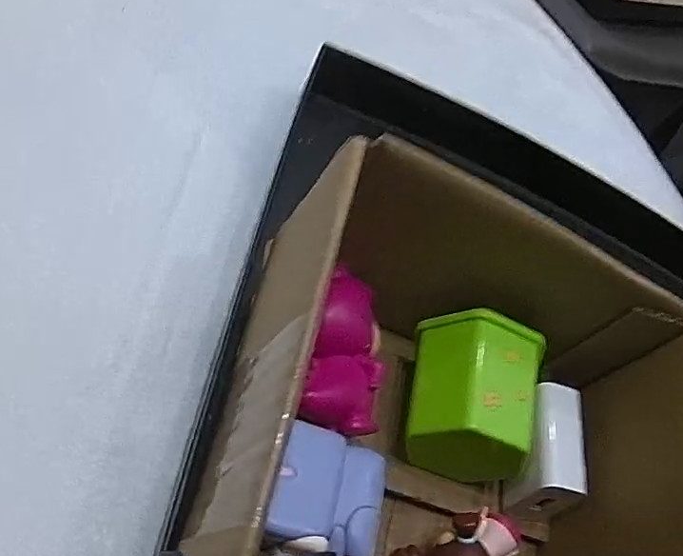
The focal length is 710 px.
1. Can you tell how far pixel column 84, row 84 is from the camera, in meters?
about 0.303 m
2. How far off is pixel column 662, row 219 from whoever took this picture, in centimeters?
about 37.1 cm
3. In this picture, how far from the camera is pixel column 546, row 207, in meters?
about 0.378 m
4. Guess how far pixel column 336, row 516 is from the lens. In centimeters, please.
about 20.2 cm
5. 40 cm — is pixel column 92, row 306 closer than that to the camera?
yes
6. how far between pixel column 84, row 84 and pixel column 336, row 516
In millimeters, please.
about 223 mm
